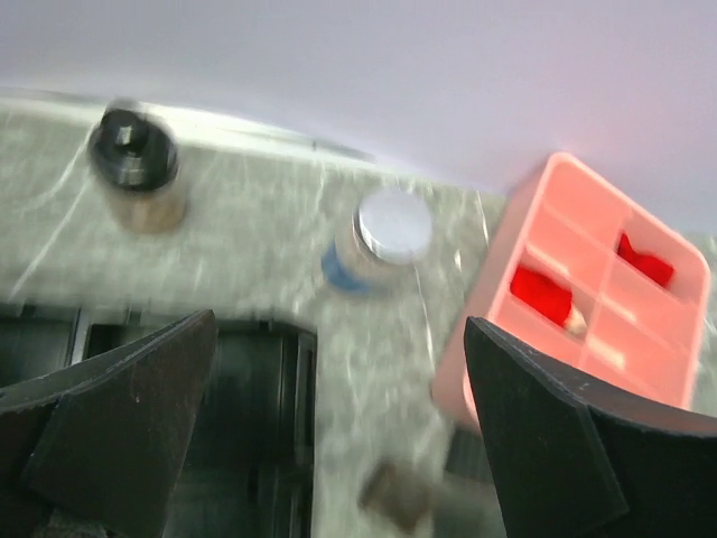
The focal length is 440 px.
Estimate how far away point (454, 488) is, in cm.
41.8
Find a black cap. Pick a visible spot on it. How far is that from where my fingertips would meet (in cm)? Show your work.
Where the fingertips would meet: pixel (339, 324), depth: about 14.9 cm
Black cap: pixel (132, 154), depth: about 29.9 cm
Ahead = object depth - fingertip depth = 29.9 - 14.9 = 15.0 cm
Right of the fingertips: about -14.8 cm
Down from the fingertips: about -9.9 cm
Total distance = sqrt(ahead^2 + right^2 + down^2) = sqrt(15.0^2 + (-14.8)^2 + (-9.9)^2) = 23.3 cm
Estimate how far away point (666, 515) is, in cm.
5.7
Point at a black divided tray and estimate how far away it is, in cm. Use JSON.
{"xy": [244, 484], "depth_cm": 30.0}
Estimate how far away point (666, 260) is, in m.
0.522
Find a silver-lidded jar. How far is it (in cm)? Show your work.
Pixel: (376, 246)
Opposite edges: (344, 220), (413, 266)
Size in pixels = sqrt((413 - 344)^2 + (266 - 220)^2) = 83 px
Actual size: about 6.2 cm
Distance from the camera = focal length * actual size / size in pixels = 440 * 6.2 / 83 = 32.9 cm
